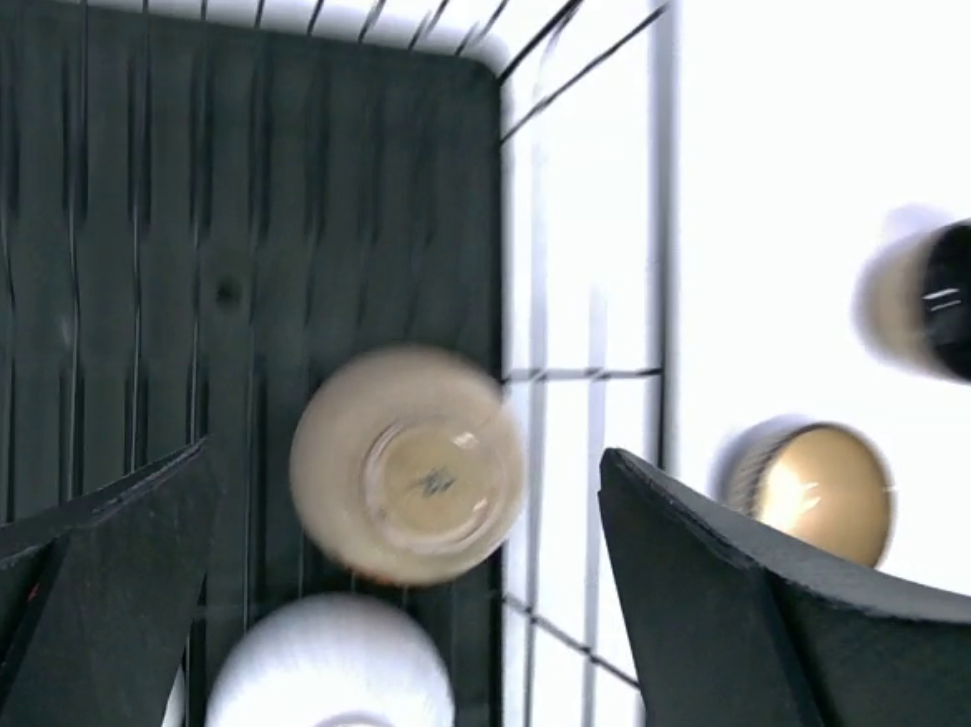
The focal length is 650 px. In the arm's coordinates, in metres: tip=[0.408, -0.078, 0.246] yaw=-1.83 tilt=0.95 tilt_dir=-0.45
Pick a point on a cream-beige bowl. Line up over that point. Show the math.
Cream-beige bowl: at (404, 460)
Going straight down, the gripper lands at: (345, 435)
Error right in the image ≈ 0.023 m
Error up in the image ≈ -0.009 m
Image right, in the arm's axes = (cos(yaw), sin(yaw)) = (cos(-1.83), sin(-1.83)) = (-0.256, -0.967)
Image up, in the arm's axes = (-sin(yaw), cos(yaw)) = (0.967, -0.256)
Move = error right * image right + error up * image up = 0.023 * (-0.256, -0.967) + (-0.009) * (0.967, -0.256) = (-0.015, -0.020) m
Goal = tip + move = (0.408, -0.078) + (-0.015, -0.020) = (0.393, -0.098) m
Length of the move = sqrt((-0.015)^2 + (-0.020)^2) = 0.025 m
Lined up before moving (within 0.02 m)? 0.025 >= 0.02, so no
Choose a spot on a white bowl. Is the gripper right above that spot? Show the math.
White bowl: at (334, 686)
Going straight down, the gripper lands at: (345, 435)
Error right in the image ≈ -0.002 m
Error up in the image ≈ -0.104 m
Image right, in the arm's axes = (cos(yaw), sin(yaw)) = (cos(-1.83), sin(-1.83)) = (-0.256, -0.967)
Image up, in the arm's axes = (-sin(yaw), cos(yaw)) = (0.967, -0.256)
Move = error right * image right + error up * image up = -0.002 * (-0.256, -0.967) + (-0.104) * (0.967, -0.256) = (-0.100, 0.029) m
Goal = tip + move = (0.408, -0.078) + (-0.100, 0.029) = (0.308, -0.049) m
Length of the move = sqrt((-0.100)^2 + 0.029^2) = 0.104 m
Lined up (within 0.02 m)? 0.104 >= 0.02, so no
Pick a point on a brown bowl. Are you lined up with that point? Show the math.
Brown bowl: at (814, 482)
Going straight down, the gripper lands at: (345, 435)
Error right in the image ≈ 0.336 m
Error up in the image ≈ -0.035 m
Image right, in the arm's axes = (cos(yaw), sin(yaw)) = (cos(-1.83), sin(-1.83)) = (-0.256, -0.967)
Image up, in the arm's axes = (-sin(yaw), cos(yaw)) = (0.967, -0.256)
Move = error right * image right + error up * image up = 0.336 * (-0.256, -0.967) + (-0.035) * (0.967, -0.256) = (-0.120, -0.316) m
Goal = tip + move = (0.408, -0.078) + (-0.120, -0.316) = (0.288, -0.394) m
Length of the move = sqrt((-0.120)^2 + (-0.316)^2) = 0.338 m
Lined up (within 0.02 m)? 0.338 >= 0.02, so no
